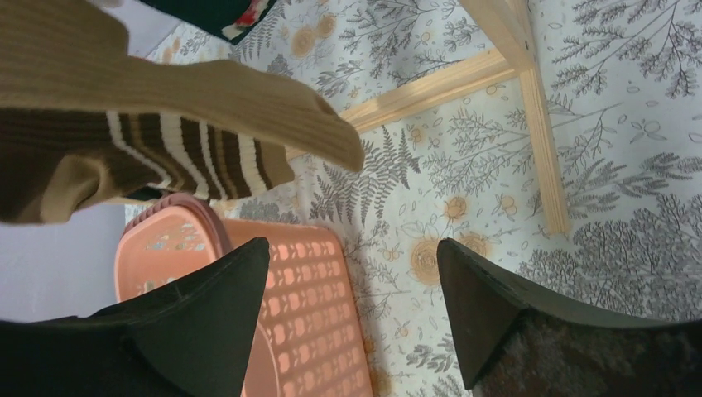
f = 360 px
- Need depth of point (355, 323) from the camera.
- 36.8 centimeters
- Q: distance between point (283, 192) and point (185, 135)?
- 22.7 centimeters
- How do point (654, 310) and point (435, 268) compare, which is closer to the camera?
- point (654, 310)
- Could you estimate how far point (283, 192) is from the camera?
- 46.7 centimeters
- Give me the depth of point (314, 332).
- 31.6 centimeters
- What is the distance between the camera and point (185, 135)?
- 24.3 centimeters
